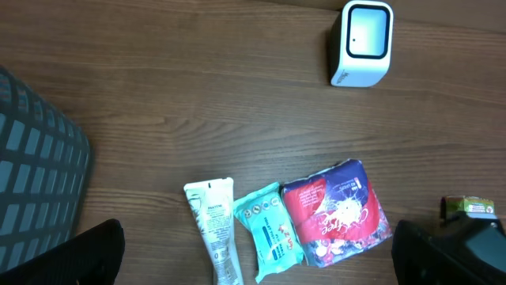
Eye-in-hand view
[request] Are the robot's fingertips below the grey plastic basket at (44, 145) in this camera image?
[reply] yes
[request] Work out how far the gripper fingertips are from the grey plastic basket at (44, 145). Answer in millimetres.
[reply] 276
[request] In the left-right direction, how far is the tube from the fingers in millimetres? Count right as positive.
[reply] -67
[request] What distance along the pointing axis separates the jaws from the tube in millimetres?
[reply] 241
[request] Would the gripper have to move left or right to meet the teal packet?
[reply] right
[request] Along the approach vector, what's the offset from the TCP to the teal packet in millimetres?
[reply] 231
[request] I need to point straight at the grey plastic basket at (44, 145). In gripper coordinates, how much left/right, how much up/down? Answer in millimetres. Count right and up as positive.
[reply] [-218, -46]
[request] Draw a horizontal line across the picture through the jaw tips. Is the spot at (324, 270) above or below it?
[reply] below
